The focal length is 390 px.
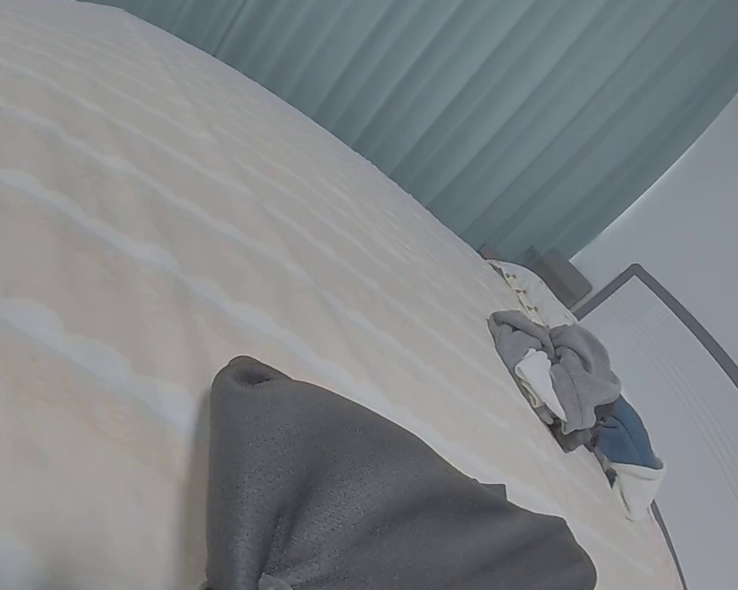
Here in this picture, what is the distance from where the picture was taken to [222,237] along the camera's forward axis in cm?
23.8

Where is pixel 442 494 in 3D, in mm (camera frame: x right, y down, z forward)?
(38, 88, 167)

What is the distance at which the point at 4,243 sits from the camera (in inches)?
4.51

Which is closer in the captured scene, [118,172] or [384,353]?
[118,172]

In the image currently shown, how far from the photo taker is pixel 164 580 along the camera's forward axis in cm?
7.7

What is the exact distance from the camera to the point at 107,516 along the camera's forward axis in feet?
0.255

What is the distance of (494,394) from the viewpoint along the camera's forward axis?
420 millimetres

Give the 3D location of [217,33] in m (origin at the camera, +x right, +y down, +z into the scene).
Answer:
(-0.460, -0.972, 1.237)

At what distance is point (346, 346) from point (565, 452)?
0.450m

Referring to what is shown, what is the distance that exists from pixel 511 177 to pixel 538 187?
0.142 m

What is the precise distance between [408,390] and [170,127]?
31.2 centimetres

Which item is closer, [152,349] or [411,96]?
[152,349]

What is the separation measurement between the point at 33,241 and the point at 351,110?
1485 millimetres

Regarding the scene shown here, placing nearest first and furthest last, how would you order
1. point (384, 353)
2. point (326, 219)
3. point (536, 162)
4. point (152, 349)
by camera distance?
point (152, 349) < point (384, 353) < point (326, 219) < point (536, 162)

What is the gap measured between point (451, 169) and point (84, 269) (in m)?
1.637

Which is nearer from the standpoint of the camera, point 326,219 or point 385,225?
point 326,219

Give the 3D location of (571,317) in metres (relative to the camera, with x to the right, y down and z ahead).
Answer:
(0.779, 0.058, 1.493)

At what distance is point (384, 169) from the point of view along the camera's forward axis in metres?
1.585

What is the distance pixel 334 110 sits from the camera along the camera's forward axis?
4.740 ft

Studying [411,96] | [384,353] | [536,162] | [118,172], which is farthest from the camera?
[536,162]

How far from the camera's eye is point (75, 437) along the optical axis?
0.286 ft

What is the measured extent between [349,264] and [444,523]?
24.9cm

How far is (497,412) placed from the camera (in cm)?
39.0
